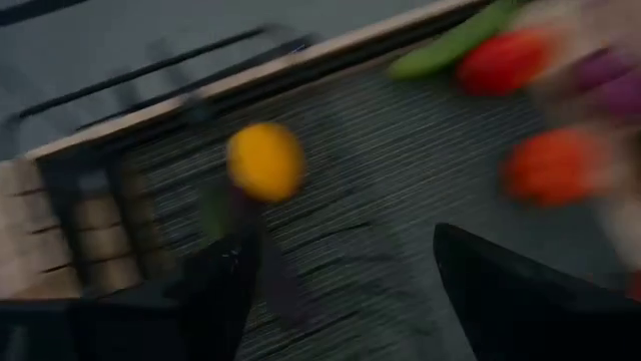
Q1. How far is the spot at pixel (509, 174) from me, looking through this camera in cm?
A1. 37.7

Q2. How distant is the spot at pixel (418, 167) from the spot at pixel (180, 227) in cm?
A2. 26.7

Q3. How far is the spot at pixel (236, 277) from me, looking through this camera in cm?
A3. 8.3

